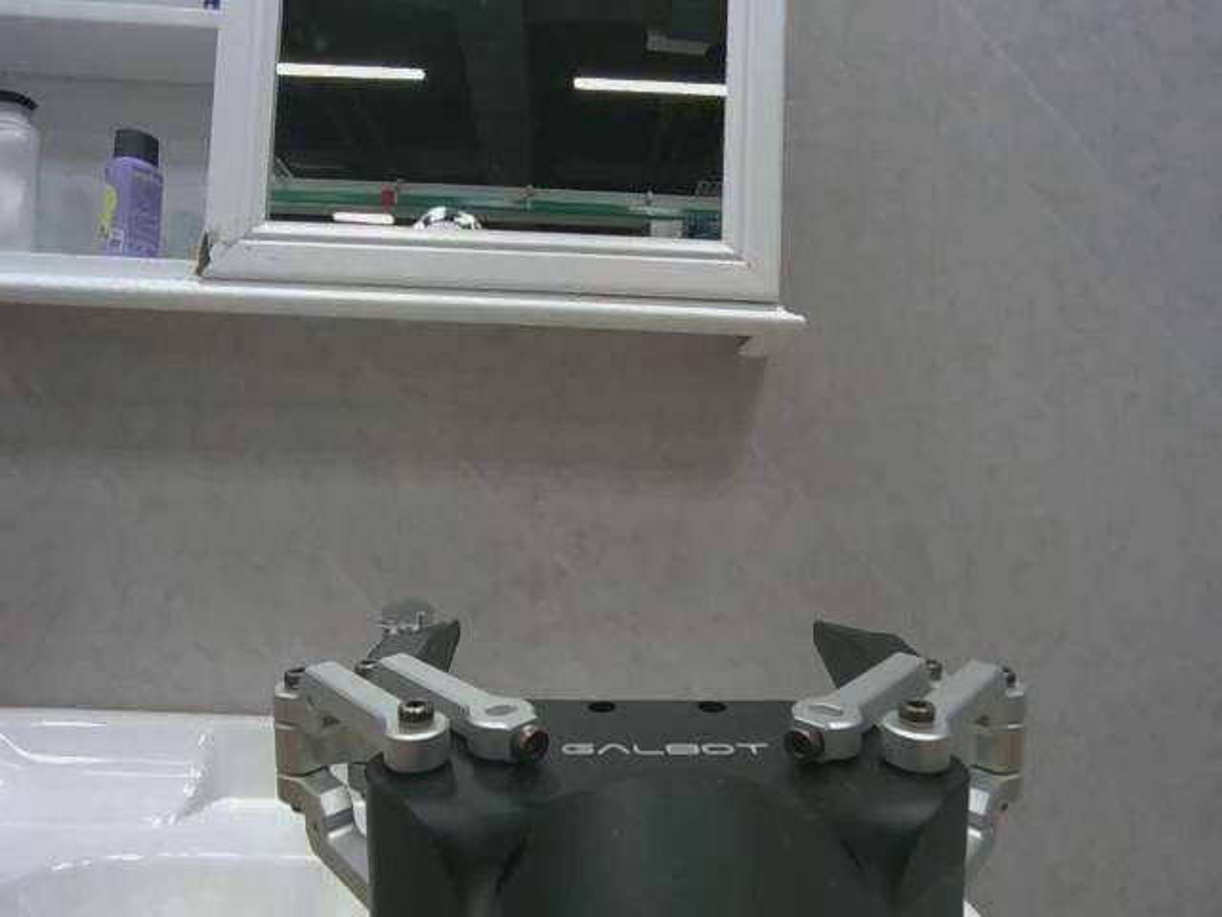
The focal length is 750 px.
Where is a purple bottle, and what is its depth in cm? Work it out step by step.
Location: (134, 186)
Endpoints: (128, 254), (137, 130)
Span in pixels = sqrt((137 - 128)^2 + (254 - 130)^2) = 124 px
Physical span ≈ 11.3 cm
Depth = focal length * physical span / span in pixels = 750 * 11.3 / 124 = 68.3 cm
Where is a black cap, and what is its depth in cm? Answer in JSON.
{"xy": [134, 144], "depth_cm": 65.1}
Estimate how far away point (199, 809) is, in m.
0.644
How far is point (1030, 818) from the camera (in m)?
0.714
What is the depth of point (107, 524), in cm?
70.7
